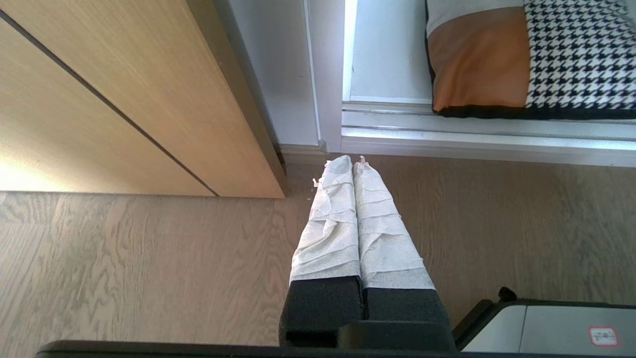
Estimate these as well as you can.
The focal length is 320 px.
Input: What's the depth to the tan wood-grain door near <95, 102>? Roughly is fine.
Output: 38 cm.
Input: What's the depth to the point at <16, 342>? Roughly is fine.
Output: 67 cm.
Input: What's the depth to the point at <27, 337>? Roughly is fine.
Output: 67 cm.
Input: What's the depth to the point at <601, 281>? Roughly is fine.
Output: 64 cm.
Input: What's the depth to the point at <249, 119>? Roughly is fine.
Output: 42 cm.
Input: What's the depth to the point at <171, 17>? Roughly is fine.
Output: 25 cm.
